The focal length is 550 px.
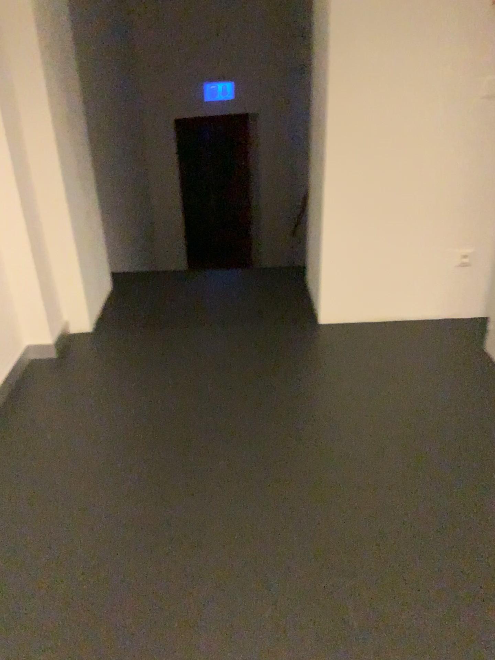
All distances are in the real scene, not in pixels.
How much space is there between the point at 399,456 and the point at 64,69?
2.27m

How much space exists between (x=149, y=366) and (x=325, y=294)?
38.6 inches

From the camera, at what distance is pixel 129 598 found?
152 centimetres

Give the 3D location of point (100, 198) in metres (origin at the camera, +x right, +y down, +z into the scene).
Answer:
(-1.11, -0.95, 4.21)

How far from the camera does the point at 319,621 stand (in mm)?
1441

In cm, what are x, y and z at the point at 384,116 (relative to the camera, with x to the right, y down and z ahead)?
(62, -93, 249)

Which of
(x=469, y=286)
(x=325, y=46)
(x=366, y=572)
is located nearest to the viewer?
(x=366, y=572)

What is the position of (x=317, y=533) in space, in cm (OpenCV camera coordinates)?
(22, 65, 170)

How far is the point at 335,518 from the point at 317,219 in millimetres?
1642

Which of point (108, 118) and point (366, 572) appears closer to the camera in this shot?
point (366, 572)

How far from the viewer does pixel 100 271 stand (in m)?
3.26

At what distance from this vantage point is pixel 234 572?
159 centimetres

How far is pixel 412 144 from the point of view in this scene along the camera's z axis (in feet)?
8.36

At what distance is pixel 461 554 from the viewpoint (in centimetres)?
162

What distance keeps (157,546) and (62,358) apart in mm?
1276

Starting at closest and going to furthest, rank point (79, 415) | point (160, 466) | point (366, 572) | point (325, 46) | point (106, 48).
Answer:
1. point (366, 572)
2. point (160, 466)
3. point (79, 415)
4. point (325, 46)
5. point (106, 48)

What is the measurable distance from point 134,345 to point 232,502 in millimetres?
1195

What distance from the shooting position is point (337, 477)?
6.30ft

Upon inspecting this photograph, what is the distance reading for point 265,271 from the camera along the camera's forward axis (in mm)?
3684

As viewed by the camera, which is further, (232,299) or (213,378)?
(232,299)

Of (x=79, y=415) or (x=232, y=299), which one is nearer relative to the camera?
(x=79, y=415)

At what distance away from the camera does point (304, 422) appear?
7.22 feet

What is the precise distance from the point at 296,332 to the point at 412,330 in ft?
1.97
